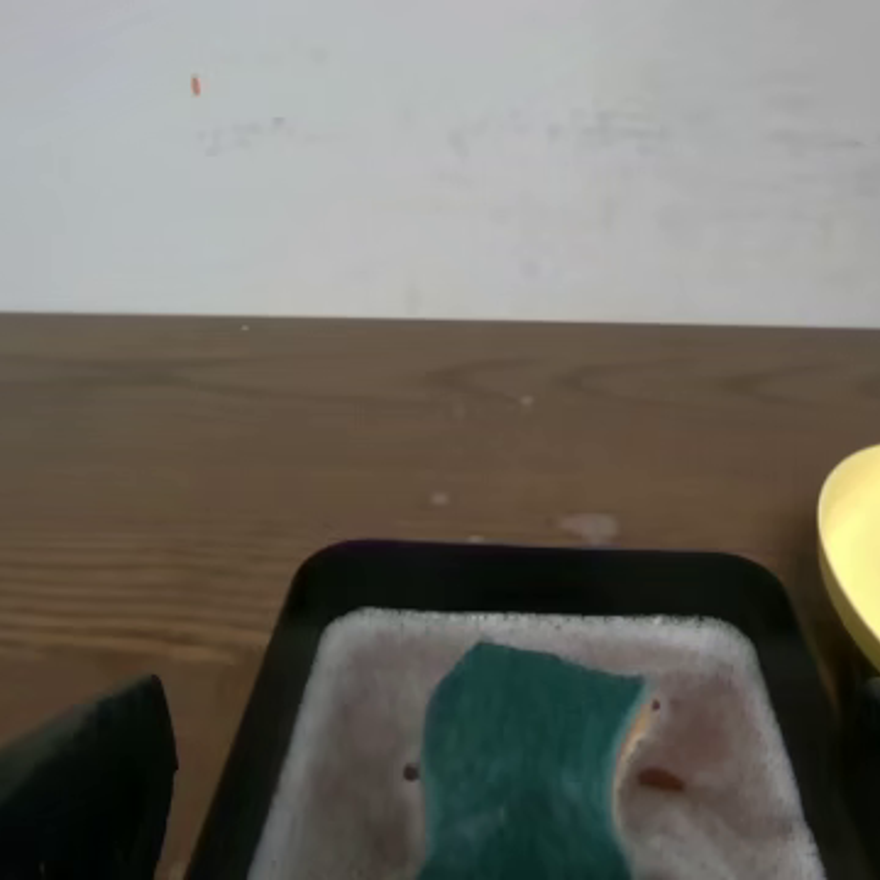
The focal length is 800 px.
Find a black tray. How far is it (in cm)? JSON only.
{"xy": [370, 573], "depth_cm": 32.4}
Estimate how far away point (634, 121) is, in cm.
53.1
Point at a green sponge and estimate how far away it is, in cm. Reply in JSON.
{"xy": [534, 717], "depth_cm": 25.8}
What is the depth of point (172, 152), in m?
0.543
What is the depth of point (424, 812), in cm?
24.2
